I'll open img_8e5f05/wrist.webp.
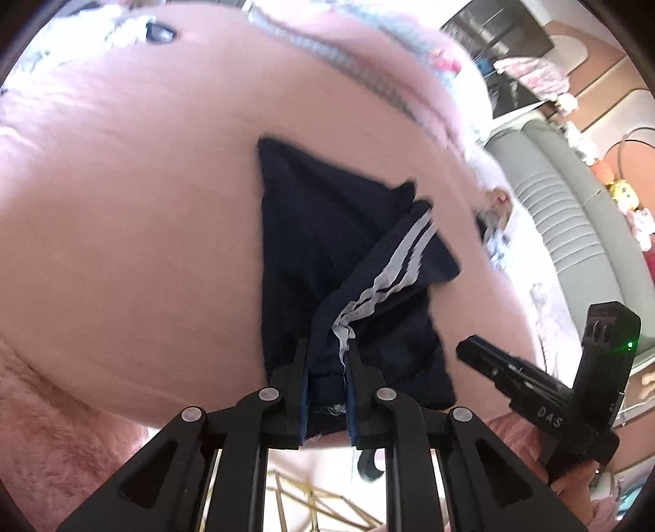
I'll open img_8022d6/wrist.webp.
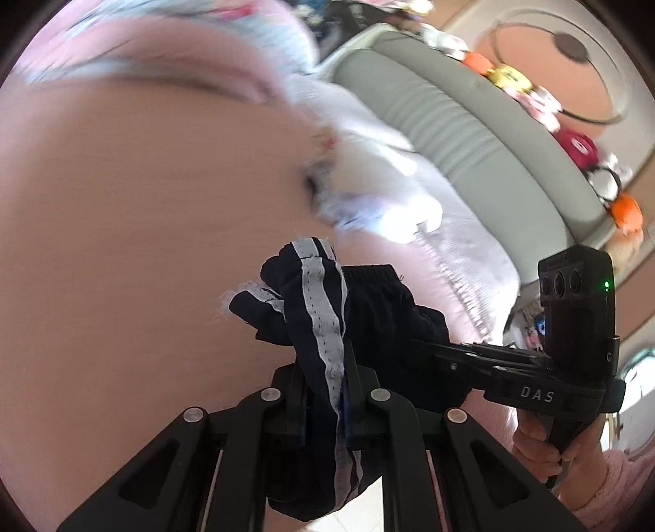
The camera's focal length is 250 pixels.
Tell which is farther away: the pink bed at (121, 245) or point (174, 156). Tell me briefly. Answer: Point (174, 156) is further.
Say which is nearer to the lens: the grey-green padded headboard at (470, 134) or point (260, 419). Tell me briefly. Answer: Point (260, 419) is closest.
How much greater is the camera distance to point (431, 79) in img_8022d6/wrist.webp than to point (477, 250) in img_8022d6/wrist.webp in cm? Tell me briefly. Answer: 22.8 centimeters, approximately.
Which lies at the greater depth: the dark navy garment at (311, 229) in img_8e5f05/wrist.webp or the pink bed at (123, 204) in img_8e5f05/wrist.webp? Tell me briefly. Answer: That's the dark navy garment.
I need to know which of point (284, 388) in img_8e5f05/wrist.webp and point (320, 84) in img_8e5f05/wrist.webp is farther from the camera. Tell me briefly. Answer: My answer is point (320, 84) in img_8e5f05/wrist.webp.
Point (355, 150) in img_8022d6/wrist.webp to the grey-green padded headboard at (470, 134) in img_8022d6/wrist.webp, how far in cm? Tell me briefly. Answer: It's about 69.7 centimeters.
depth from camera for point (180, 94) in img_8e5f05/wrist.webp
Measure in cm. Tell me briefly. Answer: 19.0 centimeters or so.
